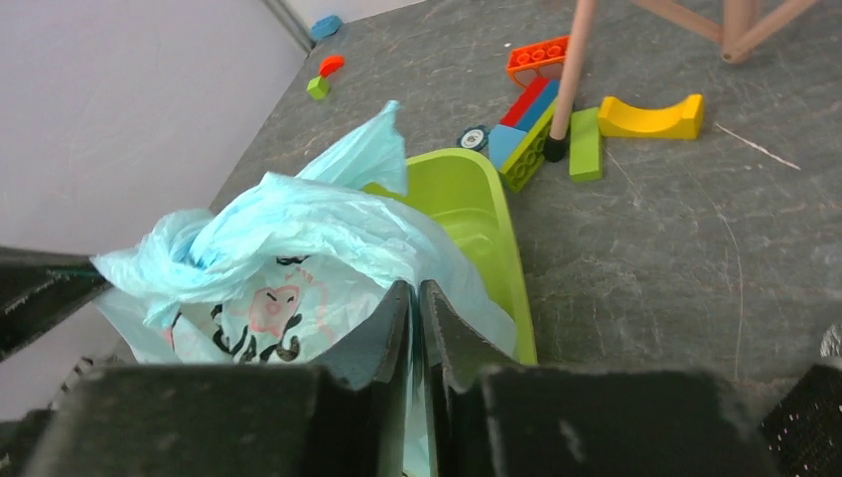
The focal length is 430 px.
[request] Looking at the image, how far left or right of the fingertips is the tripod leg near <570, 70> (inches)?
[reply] Right 4.6 inches.
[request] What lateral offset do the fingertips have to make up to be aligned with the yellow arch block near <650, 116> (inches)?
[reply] Right 7.8 inches.
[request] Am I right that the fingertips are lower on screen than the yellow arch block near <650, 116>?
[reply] Yes.
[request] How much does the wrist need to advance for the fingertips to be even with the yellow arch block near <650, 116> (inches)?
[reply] 9.0 inches.
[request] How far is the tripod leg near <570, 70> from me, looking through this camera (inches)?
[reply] 13.0 inches.
